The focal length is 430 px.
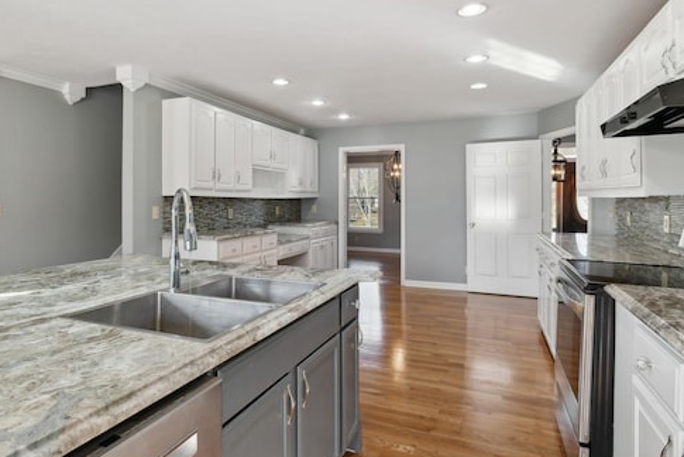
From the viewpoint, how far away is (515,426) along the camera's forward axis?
252 centimetres

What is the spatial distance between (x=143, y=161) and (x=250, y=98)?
56.9 inches

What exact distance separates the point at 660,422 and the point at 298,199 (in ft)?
18.9

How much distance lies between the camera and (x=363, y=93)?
4.45 meters

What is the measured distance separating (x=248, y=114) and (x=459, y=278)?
11.6 ft

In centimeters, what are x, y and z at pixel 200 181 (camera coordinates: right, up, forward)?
(-133, 45, 388)

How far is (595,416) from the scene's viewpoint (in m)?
1.85

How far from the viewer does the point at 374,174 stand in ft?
33.9

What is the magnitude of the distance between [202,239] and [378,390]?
2059mm

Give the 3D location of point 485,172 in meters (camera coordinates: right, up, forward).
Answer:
(1.80, 0.73, 5.65)

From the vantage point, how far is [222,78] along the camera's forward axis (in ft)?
12.3

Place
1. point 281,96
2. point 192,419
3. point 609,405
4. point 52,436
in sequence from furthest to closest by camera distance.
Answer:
point 281,96
point 609,405
point 192,419
point 52,436

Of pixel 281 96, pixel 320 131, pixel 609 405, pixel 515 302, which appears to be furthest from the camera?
pixel 320 131

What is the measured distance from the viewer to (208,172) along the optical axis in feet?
13.0

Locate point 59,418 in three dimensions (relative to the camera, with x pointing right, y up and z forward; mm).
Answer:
(-459, -307, 671)

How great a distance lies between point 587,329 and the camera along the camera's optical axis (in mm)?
1867

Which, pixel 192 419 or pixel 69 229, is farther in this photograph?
pixel 69 229

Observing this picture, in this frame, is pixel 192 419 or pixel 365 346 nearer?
pixel 192 419

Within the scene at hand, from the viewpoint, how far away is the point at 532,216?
5.48 m

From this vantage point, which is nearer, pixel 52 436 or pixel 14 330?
pixel 52 436

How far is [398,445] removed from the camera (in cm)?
227

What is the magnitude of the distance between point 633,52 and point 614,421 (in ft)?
6.11

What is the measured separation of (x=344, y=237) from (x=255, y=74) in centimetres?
347
